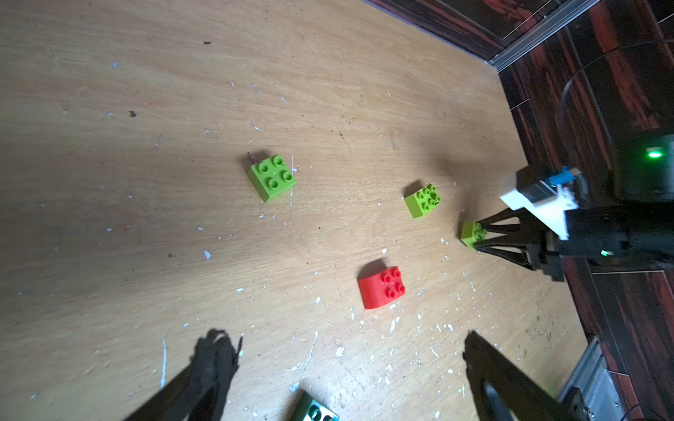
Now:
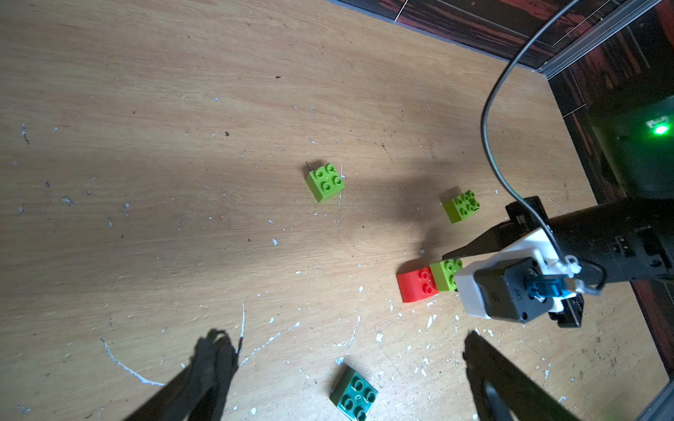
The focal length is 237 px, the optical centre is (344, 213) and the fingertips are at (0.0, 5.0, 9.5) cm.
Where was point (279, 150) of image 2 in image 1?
[211, 137]
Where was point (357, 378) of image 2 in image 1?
[315, 407]
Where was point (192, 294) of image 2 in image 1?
[82, 338]
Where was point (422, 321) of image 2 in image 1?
[385, 326]
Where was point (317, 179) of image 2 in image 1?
[261, 174]
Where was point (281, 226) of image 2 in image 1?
[216, 234]
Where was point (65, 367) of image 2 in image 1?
out of view
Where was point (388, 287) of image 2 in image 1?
[349, 293]
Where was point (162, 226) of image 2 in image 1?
[26, 245]
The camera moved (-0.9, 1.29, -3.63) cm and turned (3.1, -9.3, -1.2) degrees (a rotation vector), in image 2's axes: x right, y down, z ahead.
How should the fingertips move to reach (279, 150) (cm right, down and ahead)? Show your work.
Match in image 1: (211, 137)
Lens distortion: small
Without the rotation = (211, 137) rotated by (-3.1, 9.3, 1.2) degrees = (261, 154)
Disparity in x = 261 - 279 = -18 px
Pixels from centre = 261 - 344 = -83 px
Depth = (focal length * move right - pixels from centre * move ahead) / disparity = (237 * (-0.9) - (-83) * (-3.63)) / (-18) = (-213.3 - 301.29) / (-18) = -514.59 / (-18) = 28.6 cm
Right of the camera: about -7.9 cm
Down from the camera: about -7.1 cm
From the fingertips = (right, down, depth) - fingertips = (-7.9, -7.1, 28.6) - (0.0, 5.0, 9.5) = (-7.9, -12.1, 19.1) cm
Between the fingers? no
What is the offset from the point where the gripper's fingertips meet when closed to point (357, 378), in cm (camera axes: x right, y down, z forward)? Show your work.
Match in image 1: (315, 407)
Lens distortion: small
Without the rotation = (315, 407) rotated by (-3.1, 9.3, 1.2) degrees = (349, 427)
Disparity in y = 427 - 378 = 49 px
Pixels from centre = 427 - 213 = 214 px
Depth = (focal length * move down - pixels from centre * move ahead) / disparity = (237 * 1.29 - 214 * (-3.63)) / 49 = (305.73 - (-776.82)) / 49 = 1082.55 / 49 = 22.1 cm
Right of the camera: about 1.2 cm
Down from the camera: about 14.5 cm
From the fingertips = (right, down, depth) - fingertips = (1.2, 14.5, 22.1) - (0.0, 5.0, 9.5) = (1.2, 9.5, 12.6) cm
Between the fingers? no
